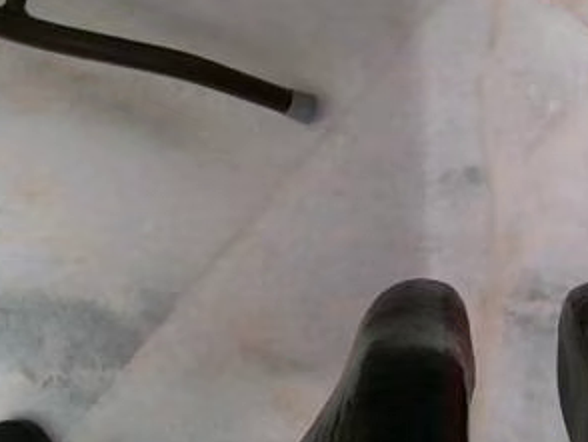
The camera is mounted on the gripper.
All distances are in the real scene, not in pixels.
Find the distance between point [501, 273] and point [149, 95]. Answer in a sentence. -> The real-world distance between point [501, 273] and point [149, 95] is approximately 346 millimeters.
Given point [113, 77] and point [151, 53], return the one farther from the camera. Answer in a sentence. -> Out of point [113, 77] and point [151, 53], the one further from the camera is point [113, 77].
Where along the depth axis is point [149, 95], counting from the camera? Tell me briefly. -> Point [149, 95] has a depth from the camera of 740 millimeters.
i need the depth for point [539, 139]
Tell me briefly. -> The camera sees point [539, 139] at a depth of 686 millimeters.
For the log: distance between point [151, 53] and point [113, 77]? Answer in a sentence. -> The actual distance between point [151, 53] and point [113, 77] is close to 127 millimeters.
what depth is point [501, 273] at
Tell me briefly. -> Measured from the camera, point [501, 273] is 667 millimeters away.
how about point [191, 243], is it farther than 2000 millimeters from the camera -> No.
